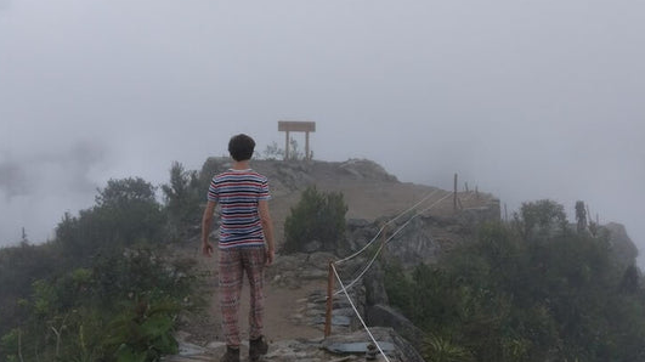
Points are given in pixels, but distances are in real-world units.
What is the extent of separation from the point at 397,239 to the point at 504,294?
2.85 meters

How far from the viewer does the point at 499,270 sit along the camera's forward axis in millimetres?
18097

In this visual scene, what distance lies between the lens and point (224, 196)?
19.8 ft

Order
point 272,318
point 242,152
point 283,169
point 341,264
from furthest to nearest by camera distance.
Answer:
point 283,169
point 341,264
point 272,318
point 242,152

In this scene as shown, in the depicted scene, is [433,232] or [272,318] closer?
[272,318]

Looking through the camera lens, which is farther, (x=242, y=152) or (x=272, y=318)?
(x=272, y=318)

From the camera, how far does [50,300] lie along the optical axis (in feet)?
37.1

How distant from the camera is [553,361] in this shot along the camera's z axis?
16326 millimetres

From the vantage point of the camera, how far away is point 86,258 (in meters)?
15.4

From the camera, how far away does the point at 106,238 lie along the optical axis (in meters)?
15.5

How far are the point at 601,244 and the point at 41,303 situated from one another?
16.3 meters

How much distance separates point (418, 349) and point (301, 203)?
5498 mm

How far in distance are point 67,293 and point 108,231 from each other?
14.9 feet

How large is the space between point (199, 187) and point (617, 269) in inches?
544

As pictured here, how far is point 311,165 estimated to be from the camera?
81.1 feet

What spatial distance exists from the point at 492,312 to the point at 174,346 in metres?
9.16

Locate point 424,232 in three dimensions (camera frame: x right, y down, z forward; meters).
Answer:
(2.66, 1.35, 18.74)

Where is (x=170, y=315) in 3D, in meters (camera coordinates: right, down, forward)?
(-1.48, 1.31, 7.12)

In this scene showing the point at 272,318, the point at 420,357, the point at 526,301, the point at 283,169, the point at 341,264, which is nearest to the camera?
the point at 420,357

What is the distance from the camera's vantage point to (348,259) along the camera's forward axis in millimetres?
10836

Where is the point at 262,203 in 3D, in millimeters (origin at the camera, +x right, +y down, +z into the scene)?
(-495, 188, 6046)

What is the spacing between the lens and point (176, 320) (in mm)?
8062
